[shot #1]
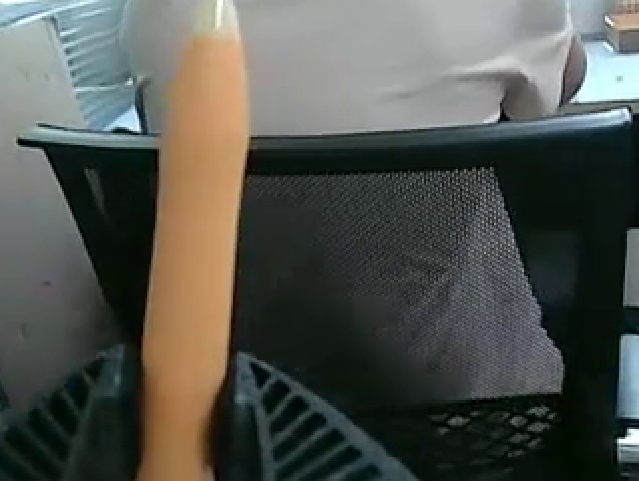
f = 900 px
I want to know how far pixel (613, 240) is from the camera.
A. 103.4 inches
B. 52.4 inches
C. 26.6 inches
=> C
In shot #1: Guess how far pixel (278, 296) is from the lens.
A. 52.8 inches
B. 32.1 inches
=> B
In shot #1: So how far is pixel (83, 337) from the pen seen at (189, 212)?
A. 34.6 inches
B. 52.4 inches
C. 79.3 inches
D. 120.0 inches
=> B
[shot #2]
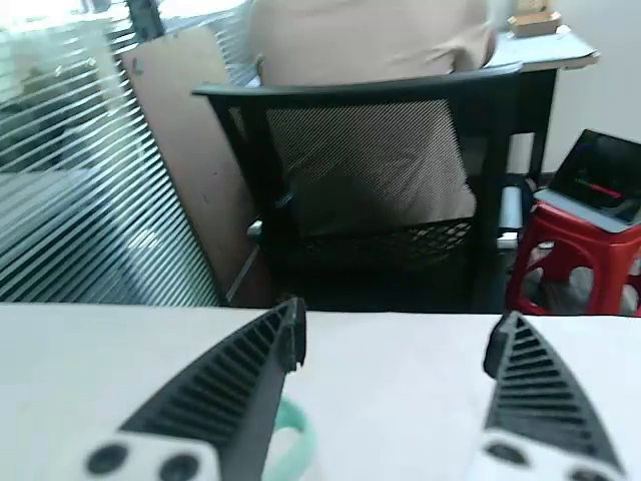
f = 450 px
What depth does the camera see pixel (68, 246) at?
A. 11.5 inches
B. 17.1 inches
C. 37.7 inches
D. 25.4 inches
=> C
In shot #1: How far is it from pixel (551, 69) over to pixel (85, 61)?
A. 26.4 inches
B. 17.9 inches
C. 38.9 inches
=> C
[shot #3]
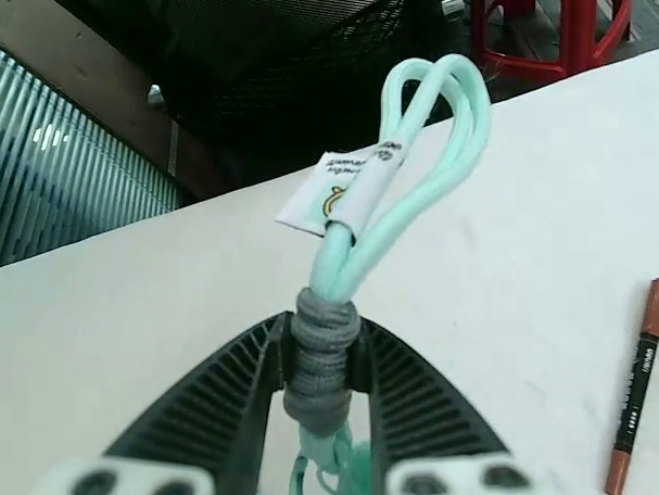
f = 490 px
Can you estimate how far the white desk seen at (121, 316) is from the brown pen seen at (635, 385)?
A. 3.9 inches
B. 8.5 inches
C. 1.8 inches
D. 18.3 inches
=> D
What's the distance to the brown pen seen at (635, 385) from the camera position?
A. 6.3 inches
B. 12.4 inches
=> B
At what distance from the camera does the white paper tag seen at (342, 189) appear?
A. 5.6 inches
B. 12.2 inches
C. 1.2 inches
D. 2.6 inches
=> A
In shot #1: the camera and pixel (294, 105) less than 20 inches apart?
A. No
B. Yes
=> A
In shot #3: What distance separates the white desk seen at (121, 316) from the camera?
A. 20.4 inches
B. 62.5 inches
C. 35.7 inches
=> A
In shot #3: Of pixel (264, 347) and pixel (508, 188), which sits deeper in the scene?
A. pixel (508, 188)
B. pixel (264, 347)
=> A
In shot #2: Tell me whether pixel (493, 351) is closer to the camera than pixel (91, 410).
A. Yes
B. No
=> A
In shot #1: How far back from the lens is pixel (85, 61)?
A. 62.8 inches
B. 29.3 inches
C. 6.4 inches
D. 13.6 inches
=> A
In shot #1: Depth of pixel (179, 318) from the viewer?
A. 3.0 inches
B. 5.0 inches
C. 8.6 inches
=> B
